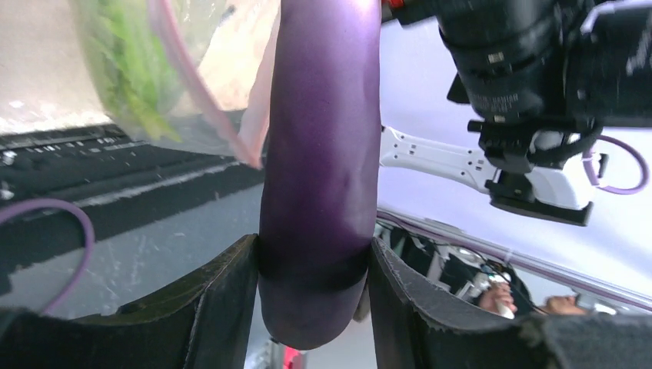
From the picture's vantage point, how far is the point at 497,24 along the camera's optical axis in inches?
6.00

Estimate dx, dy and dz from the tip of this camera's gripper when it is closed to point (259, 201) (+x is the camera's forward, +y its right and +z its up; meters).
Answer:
(0.426, -0.115, -0.003)

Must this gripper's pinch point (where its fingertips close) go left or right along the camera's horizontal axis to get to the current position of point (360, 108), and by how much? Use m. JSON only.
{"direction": "right", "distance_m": 0.018}

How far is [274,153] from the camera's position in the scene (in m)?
0.126

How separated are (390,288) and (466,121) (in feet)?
2.589

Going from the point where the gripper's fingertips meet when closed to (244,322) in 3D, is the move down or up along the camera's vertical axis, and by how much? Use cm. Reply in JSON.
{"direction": "down", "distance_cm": 2.1}

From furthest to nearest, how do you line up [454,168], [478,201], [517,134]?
[478,201] > [454,168] > [517,134]

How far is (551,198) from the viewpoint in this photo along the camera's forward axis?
15.74 inches

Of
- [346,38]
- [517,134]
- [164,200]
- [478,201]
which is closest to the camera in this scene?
[346,38]

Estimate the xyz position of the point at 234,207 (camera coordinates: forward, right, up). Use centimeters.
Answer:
(52.3, -15.0, -3.3)

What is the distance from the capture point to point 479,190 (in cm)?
48.8

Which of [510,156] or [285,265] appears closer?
[285,265]

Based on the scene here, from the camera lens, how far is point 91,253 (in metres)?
0.351

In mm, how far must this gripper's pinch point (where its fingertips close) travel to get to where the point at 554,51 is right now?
154

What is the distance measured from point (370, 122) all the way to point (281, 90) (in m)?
0.034

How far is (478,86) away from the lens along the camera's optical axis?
197 mm

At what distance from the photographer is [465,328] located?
0.044 m

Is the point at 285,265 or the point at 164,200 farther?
the point at 164,200

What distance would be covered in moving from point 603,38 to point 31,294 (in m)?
0.480

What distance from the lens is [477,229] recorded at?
86.9 cm

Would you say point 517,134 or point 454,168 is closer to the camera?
point 517,134

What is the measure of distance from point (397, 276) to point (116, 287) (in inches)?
16.25

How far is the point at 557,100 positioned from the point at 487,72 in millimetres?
56

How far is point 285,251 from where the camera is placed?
13.1cm

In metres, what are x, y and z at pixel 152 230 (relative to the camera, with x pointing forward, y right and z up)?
(0.408, -0.220, -0.055)

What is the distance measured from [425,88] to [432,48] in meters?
0.091

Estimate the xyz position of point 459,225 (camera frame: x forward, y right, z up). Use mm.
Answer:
(891, 348, -107)
